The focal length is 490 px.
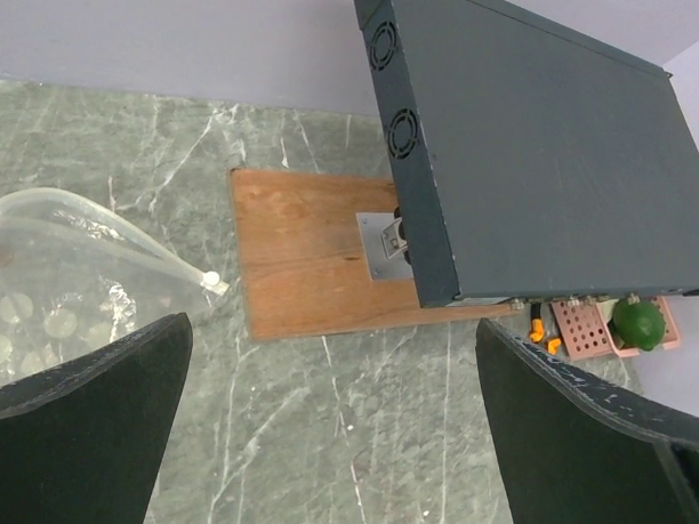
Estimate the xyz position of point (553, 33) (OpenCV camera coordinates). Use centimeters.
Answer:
(20.6, -23.0, 49.6)

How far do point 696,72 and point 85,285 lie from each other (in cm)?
94.1

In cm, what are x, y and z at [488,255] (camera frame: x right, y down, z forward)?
(9.4, -0.5, 33.4)

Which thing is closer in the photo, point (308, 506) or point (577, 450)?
point (577, 450)

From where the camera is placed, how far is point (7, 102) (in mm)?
539

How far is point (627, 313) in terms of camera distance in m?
0.743

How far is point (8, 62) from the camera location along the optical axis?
52.9cm

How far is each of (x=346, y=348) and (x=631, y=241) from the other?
0.342 m

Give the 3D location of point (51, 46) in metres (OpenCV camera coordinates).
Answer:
(-0.315, -0.228, 0.522)

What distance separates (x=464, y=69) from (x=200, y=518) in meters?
0.483

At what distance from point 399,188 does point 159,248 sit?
0.897 ft

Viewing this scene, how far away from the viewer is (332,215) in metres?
0.670

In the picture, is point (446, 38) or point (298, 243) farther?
point (298, 243)

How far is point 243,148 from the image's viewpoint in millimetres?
656

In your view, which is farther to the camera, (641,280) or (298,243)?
(298,243)

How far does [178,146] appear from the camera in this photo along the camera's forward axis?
2.015ft

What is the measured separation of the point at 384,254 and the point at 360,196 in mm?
89

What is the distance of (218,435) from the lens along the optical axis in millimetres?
519

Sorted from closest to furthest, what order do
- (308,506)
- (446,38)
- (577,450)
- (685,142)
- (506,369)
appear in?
(577,450) → (506,369) → (446,38) → (308,506) → (685,142)

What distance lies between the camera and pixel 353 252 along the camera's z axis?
0.663 m

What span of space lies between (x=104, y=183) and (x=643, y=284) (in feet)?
1.826

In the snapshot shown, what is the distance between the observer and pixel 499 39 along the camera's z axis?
1.441 ft

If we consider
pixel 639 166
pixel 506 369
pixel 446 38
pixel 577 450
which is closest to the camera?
pixel 577 450
